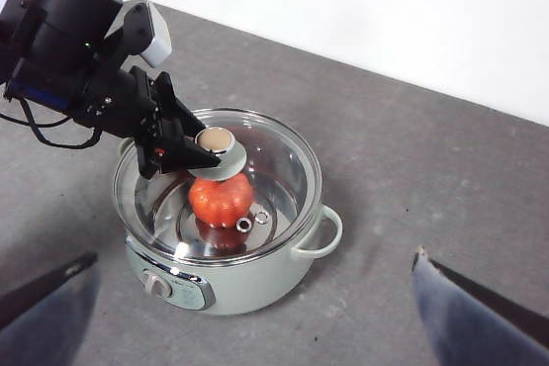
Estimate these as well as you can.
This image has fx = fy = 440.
Question: Before grasping the pot at <205, 269>, what lateral and vertical alignment move is needed? Measure in centimeters.
Answer: 5.3 left; 17.7 down

Question: To get my fingers lined up with the orange pumpkin at <218, 202>, which way and how far do I move sideways? Measure in centimeters.
Answer: 4.7 left

Question: how far till the fingertips are even with the pot at <205, 269>
Measure in centimeters.
Answer: 27.1

